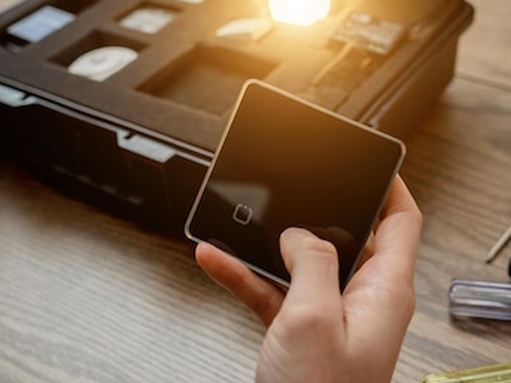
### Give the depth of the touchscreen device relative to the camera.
Roughly 582 mm.

